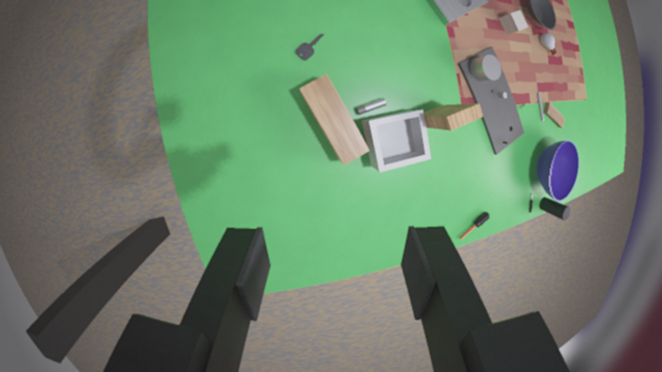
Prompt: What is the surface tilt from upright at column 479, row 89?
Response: Roughly 89°

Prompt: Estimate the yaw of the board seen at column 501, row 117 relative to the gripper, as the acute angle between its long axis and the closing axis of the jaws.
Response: Roughly 59°

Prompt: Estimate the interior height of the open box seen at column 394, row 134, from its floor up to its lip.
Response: Roughly 3.9 centimetres

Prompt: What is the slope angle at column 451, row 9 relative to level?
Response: Roughly 0°

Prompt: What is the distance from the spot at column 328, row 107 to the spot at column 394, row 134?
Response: Roughly 12.8 centimetres

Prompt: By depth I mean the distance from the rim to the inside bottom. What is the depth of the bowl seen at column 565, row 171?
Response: Roughly 6.5 centimetres

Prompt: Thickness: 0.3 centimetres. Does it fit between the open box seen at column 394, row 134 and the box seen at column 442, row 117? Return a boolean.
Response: True

